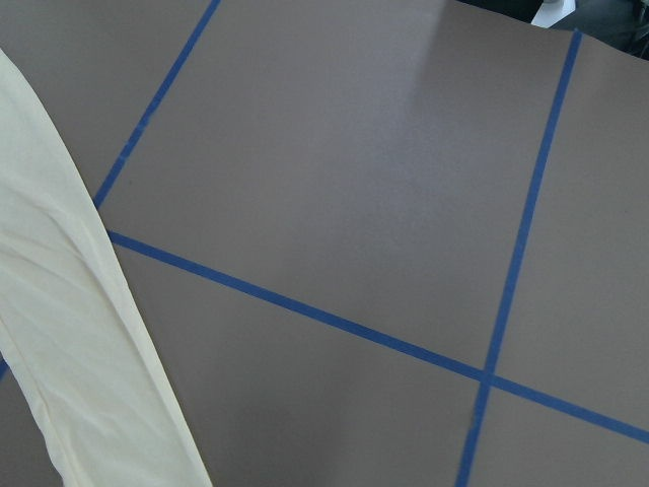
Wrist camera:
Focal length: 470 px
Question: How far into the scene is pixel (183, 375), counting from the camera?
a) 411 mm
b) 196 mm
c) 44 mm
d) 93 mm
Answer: a)

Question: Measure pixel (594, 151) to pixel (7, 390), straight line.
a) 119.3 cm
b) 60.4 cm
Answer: b)

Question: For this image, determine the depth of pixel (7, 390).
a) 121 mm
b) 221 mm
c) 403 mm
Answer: c)

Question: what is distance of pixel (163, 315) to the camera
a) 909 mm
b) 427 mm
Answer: b)

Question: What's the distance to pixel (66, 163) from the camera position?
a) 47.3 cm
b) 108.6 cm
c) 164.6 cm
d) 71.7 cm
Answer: a)

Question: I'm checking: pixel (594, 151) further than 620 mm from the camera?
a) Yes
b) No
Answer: b)

